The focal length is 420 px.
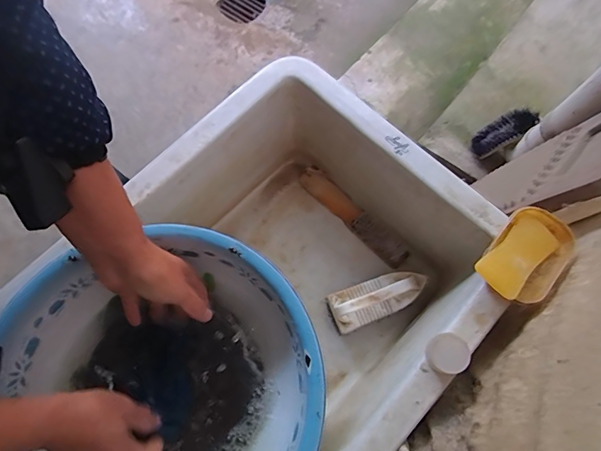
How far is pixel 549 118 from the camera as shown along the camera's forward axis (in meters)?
0.75

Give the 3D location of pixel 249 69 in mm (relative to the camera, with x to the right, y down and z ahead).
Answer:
(-175, -531, 1429)

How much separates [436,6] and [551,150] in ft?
2.78

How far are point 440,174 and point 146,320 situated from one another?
409 mm

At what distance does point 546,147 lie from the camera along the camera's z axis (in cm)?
71.1

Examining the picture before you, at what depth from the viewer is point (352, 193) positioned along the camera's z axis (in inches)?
26.40

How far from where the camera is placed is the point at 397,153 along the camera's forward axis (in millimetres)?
511

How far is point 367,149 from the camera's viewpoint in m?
0.53

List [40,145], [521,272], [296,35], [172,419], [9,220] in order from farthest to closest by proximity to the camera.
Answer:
[296,35], [9,220], [172,419], [521,272], [40,145]

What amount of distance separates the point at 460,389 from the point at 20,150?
0.47 metres

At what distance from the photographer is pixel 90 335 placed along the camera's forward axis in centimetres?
52.6

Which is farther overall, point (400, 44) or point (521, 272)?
point (400, 44)

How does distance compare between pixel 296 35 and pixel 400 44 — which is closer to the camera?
pixel 400 44

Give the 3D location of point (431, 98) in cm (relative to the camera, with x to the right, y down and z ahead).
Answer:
(37.6, -36.4, 121.5)

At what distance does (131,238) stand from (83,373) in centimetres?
22.8

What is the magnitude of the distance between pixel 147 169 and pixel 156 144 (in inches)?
36.42

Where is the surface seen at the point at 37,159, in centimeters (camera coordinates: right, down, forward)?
(-19.6, -5.0, 31.3)

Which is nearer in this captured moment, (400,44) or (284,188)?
(284,188)

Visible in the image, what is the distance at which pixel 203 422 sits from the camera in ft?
1.66

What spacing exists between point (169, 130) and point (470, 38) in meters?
0.97

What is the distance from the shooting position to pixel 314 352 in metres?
0.44

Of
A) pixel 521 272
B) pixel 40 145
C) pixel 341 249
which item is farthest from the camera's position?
pixel 341 249

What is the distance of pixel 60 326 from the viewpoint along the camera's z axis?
0.50m
